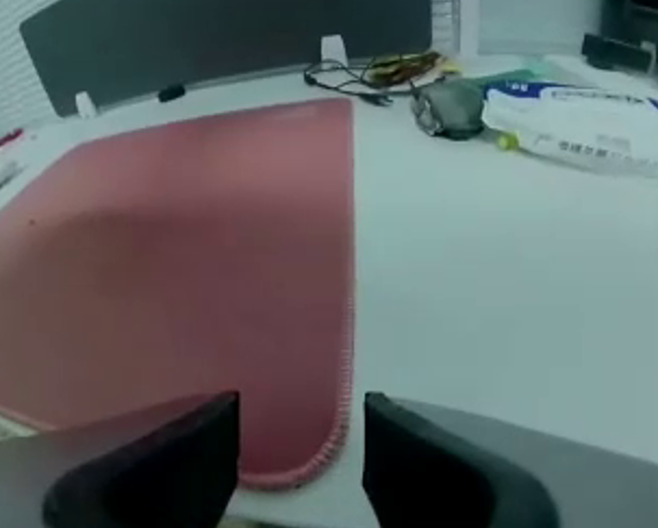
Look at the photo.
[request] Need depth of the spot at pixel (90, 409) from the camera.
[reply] 5.3 inches.
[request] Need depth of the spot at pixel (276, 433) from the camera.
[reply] 4.8 inches.
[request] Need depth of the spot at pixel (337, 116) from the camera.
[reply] 12.9 inches.
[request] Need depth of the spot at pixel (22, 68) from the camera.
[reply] 19.7 inches.
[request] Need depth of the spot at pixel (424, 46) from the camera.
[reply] 17.4 inches.
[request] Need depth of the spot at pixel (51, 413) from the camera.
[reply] 5.1 inches.
